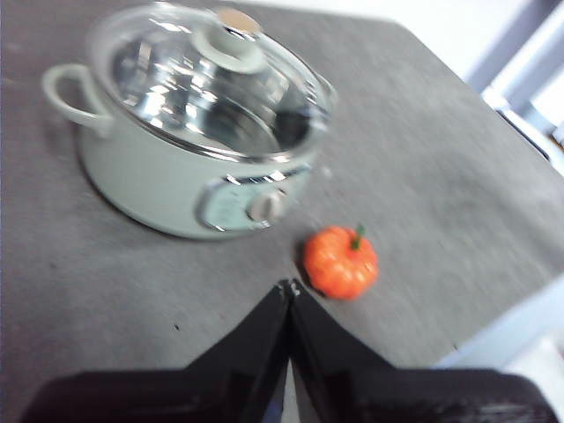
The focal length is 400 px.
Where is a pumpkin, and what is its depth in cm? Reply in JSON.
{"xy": [341, 262], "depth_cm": 43.1}
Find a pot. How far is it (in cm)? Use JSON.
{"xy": [189, 123], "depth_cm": 51.9}
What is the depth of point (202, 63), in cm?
36.9
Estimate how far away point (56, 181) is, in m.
0.422
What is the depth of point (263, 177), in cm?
35.2
